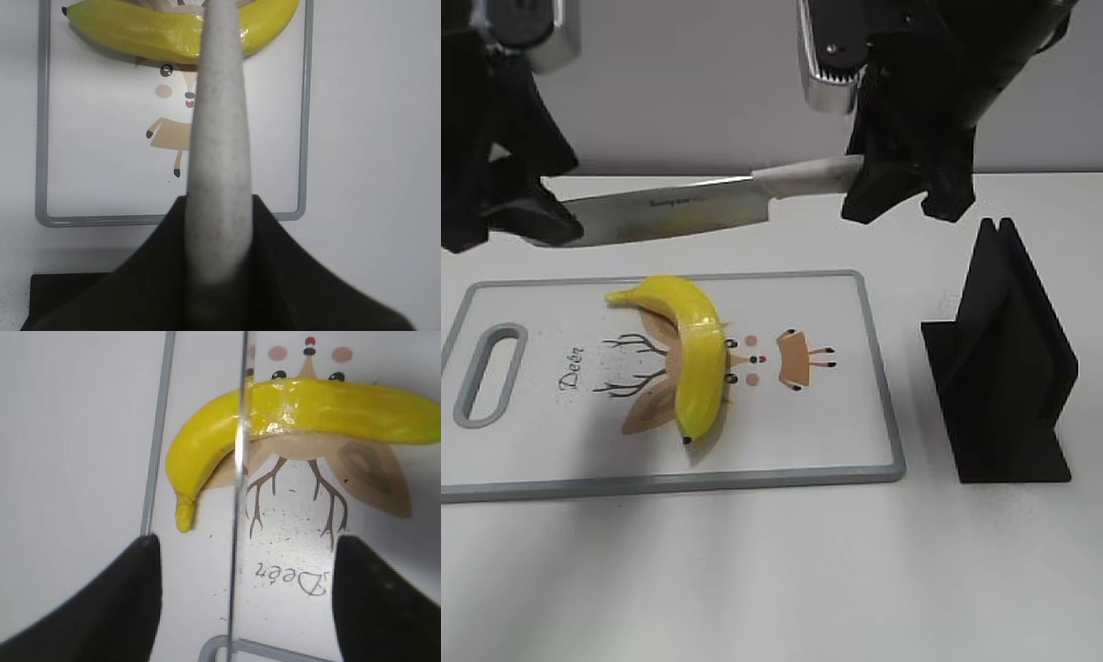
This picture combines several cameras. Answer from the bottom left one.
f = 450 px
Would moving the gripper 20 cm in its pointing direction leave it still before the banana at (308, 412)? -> No.
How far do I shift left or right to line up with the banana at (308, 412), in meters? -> Right 0.039 m.
